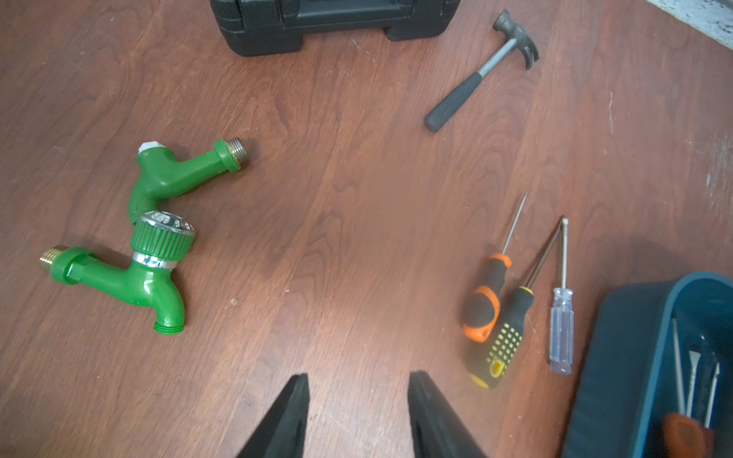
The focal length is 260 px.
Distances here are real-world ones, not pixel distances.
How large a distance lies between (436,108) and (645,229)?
27.7 centimetres

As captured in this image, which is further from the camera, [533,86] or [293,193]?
[533,86]

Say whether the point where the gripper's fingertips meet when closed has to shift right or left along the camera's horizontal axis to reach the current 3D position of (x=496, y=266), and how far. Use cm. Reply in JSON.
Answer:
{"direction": "right", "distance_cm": 12.9}

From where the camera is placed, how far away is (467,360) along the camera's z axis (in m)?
0.24

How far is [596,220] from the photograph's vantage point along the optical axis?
0.29 meters

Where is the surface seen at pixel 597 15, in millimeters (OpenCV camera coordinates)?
(314, -269, 341)

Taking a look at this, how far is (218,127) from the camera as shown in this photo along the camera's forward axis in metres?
0.25

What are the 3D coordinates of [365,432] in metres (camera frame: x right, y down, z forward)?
(0.002, 0.165, 0.224)

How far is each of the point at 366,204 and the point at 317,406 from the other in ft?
0.58

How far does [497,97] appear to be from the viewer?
297 mm

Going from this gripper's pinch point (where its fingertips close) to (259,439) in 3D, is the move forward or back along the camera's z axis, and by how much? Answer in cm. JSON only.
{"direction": "back", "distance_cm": 3.2}

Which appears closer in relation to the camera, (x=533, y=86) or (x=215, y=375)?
(x=215, y=375)

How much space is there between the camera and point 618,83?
32.8 cm

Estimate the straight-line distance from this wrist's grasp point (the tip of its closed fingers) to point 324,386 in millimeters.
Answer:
155

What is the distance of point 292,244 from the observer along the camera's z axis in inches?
9.45

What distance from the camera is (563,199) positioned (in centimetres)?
28.8

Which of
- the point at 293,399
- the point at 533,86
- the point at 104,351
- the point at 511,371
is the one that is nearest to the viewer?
the point at 293,399

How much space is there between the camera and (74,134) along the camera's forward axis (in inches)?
9.05

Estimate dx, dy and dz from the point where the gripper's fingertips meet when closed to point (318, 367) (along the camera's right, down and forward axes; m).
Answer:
(-0.040, 0.063, 0.132)

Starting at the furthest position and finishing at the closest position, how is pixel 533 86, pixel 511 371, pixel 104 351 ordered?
pixel 533 86 > pixel 511 371 > pixel 104 351

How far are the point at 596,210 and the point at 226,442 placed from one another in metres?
0.43

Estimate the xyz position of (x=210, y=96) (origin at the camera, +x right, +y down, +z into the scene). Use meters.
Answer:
(-0.148, -0.124, 0.250)

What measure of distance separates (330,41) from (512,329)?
12.85 inches

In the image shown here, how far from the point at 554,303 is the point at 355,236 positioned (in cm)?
21.4

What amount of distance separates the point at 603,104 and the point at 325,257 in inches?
15.14

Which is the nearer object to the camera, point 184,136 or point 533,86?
point 184,136

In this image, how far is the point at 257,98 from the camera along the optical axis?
0.841ft
